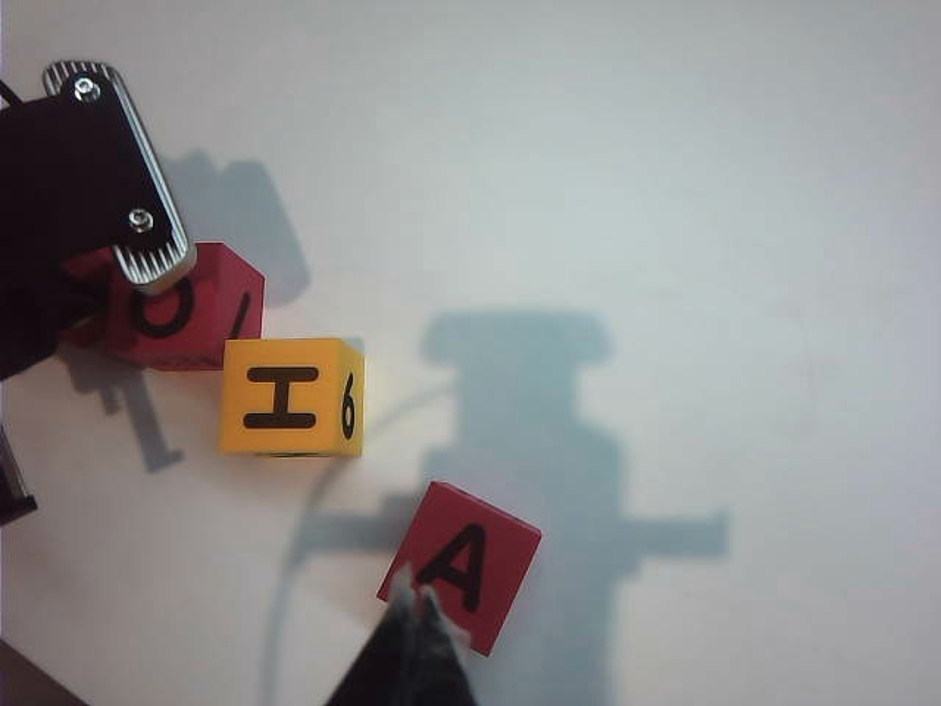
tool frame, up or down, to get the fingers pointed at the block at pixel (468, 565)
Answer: Down.
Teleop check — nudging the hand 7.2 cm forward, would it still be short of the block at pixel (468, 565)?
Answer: Yep.
